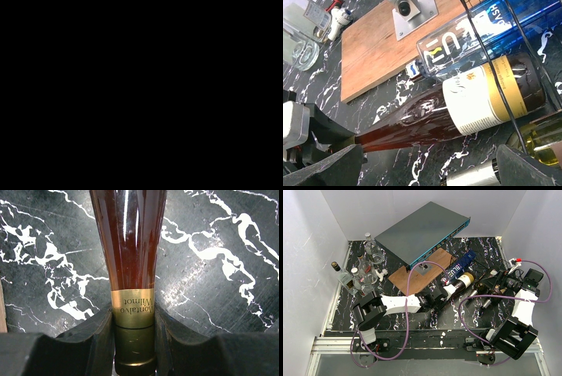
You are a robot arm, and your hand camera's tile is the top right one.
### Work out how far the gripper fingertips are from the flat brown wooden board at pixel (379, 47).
17.0 inches

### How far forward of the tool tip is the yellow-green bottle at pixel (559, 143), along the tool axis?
1.4 inches

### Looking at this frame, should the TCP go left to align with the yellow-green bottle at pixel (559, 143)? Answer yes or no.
no

